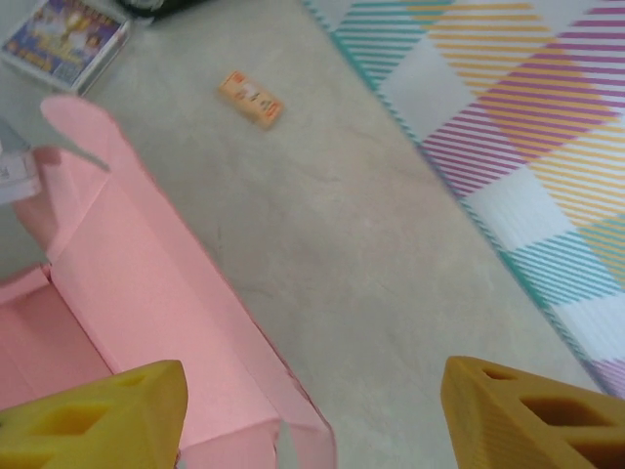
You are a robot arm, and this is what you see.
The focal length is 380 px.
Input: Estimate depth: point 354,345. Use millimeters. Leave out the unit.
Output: 350
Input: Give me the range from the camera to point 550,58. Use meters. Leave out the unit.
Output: 0.334
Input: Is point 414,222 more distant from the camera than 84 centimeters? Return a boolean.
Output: false
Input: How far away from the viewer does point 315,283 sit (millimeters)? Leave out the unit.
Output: 353
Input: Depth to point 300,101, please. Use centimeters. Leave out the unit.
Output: 41.0
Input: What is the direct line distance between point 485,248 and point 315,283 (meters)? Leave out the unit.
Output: 0.231
